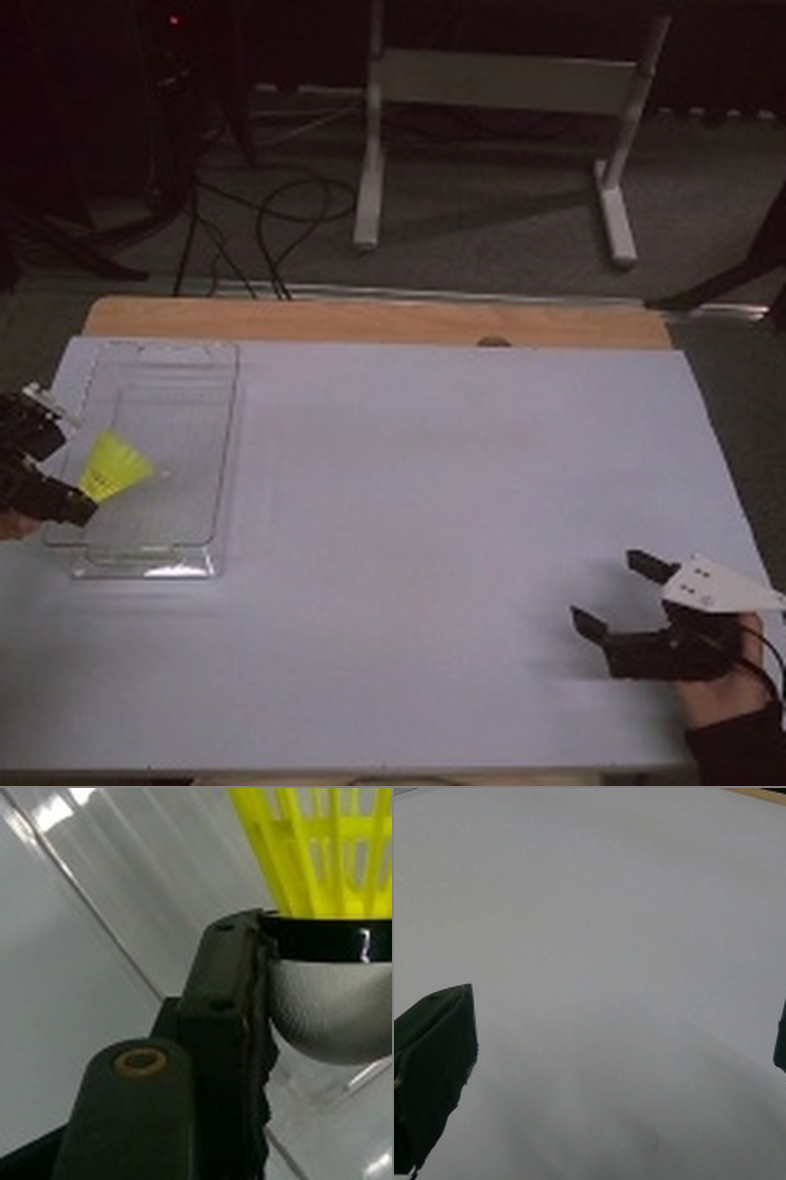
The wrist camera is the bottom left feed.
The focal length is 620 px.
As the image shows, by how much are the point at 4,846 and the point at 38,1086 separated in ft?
0.232

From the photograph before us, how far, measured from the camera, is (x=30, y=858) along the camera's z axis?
0.188m

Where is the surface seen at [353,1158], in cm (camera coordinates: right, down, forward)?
(4.7, 5.2, 18.4)

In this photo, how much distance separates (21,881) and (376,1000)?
130mm

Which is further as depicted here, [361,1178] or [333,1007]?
[361,1178]

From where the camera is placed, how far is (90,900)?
18.7 centimetres

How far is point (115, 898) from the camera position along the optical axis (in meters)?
0.186

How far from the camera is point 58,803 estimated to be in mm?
186

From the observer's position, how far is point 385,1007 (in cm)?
8.8

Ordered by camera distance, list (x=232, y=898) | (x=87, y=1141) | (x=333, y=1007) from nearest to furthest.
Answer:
(x=87, y=1141) → (x=333, y=1007) → (x=232, y=898)

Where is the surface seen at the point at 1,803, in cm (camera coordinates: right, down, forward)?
(-5.6, -5.3, 18.7)

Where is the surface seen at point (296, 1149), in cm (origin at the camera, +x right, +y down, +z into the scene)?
(3.0, 4.9, 18.6)

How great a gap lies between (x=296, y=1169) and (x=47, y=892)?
0.110 meters

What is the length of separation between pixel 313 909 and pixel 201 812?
0.336 ft

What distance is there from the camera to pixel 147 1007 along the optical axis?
187 millimetres

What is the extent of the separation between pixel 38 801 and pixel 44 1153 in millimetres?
137

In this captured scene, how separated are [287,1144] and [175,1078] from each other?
0.406 feet

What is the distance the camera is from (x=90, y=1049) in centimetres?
19.0

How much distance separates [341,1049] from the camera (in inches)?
3.57

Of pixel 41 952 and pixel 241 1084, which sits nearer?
pixel 241 1084

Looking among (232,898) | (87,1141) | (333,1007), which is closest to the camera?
(87,1141)

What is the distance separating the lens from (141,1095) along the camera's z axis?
0.226 feet

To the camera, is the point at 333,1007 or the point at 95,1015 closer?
the point at 333,1007
